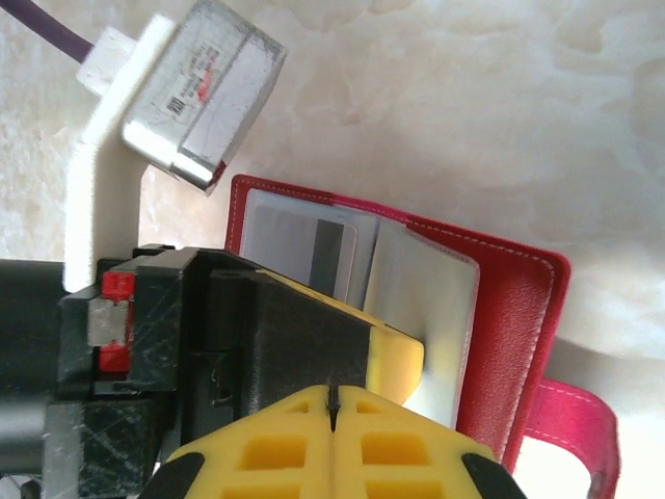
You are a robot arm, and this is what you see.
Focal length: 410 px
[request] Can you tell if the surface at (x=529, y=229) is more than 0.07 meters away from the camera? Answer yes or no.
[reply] yes
